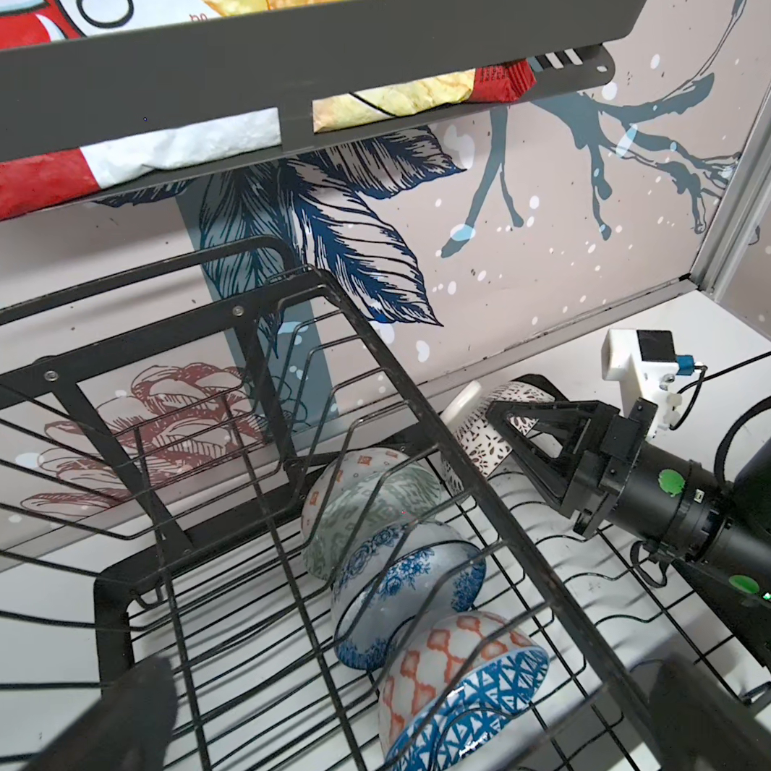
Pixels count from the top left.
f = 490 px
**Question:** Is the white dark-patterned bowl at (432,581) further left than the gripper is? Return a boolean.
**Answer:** false

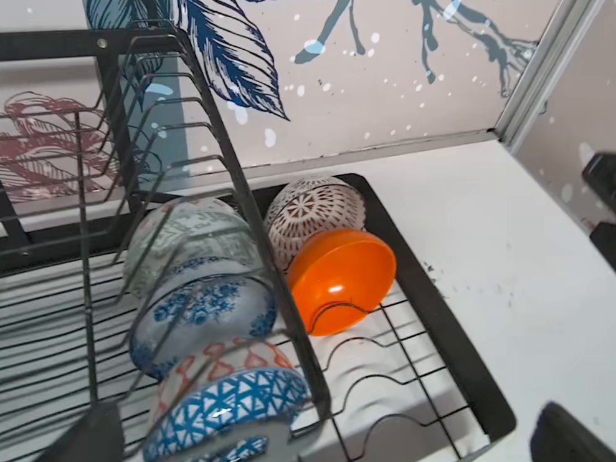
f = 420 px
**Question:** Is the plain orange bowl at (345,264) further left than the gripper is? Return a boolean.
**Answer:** false

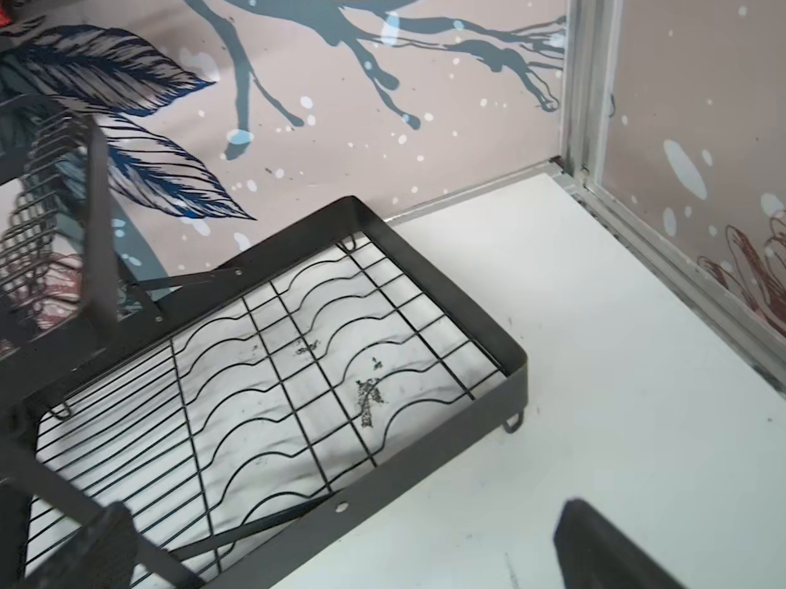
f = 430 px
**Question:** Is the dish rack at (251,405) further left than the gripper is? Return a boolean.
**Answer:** true

